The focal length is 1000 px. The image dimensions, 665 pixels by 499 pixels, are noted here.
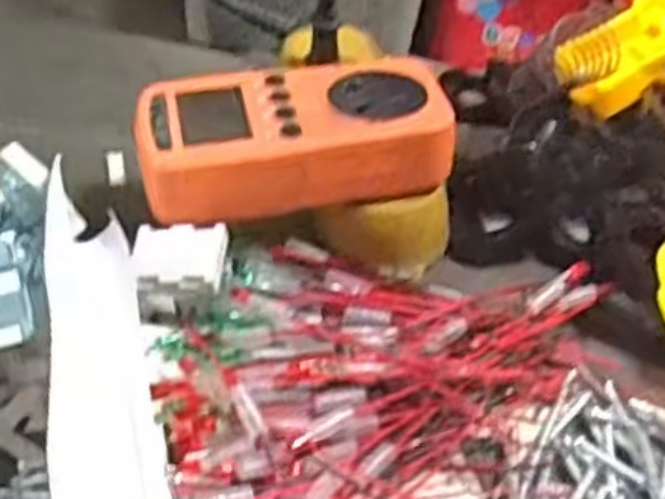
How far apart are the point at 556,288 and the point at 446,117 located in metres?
0.084

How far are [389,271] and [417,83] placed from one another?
0.268ft

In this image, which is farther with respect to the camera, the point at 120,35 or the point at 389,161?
the point at 120,35

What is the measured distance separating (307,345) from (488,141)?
207 mm

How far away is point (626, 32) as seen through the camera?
1.874 ft

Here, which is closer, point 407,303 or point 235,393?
point 235,393

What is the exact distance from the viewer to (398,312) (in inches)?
15.88

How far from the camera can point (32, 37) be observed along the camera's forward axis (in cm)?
58.6

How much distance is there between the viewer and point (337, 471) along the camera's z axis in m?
0.324

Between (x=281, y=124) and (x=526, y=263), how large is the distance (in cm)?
13.8

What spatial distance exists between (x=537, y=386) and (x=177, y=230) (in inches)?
5.99

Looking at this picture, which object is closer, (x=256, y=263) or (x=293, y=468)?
(x=293, y=468)

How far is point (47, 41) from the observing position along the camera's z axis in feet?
1.923

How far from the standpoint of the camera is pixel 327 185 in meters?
0.403

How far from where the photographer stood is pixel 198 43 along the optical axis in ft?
2.026

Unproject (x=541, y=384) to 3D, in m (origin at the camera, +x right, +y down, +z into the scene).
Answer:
(0.079, 0.051, 0.379)

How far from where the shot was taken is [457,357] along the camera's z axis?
0.381 metres

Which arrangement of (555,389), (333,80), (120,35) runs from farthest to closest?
(120,35), (333,80), (555,389)

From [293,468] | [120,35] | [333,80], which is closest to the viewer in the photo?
[293,468]

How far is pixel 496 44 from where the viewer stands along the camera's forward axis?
62.7 centimetres

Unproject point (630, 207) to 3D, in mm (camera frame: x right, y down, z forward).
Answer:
(141, -20, 474)

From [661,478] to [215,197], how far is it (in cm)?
19.4

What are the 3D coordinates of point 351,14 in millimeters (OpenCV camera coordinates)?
(11, -142, 604)
